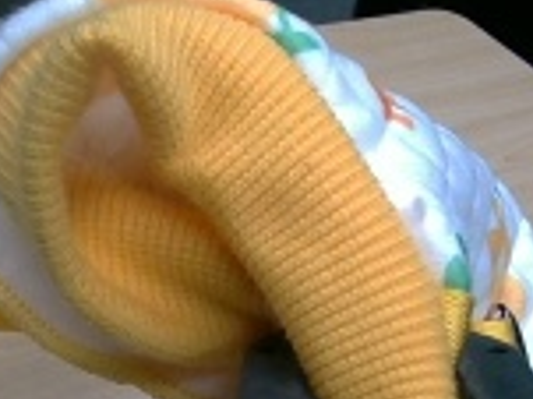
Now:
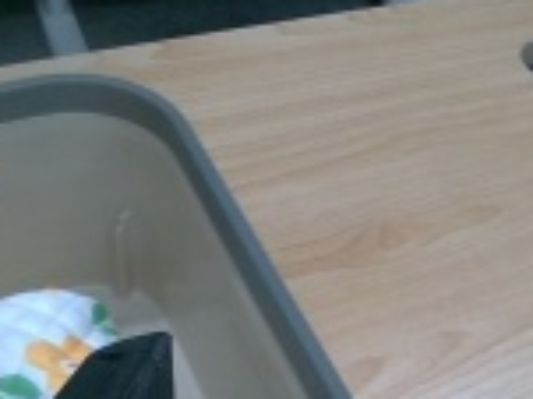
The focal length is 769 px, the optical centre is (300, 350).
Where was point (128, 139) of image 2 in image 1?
out of view
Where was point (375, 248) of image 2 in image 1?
hidden
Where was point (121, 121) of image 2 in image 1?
out of view
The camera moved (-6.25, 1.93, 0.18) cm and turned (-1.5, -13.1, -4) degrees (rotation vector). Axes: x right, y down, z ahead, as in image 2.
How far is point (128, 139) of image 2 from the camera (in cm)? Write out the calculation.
Same point in image 1: out of view, so can't triangulate
Estimated depth ≈ 24.7 cm
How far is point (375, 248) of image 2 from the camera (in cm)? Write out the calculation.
Same point in image 1: hidden, so can't triangulate
Estimated depth ≈ 33.2 cm
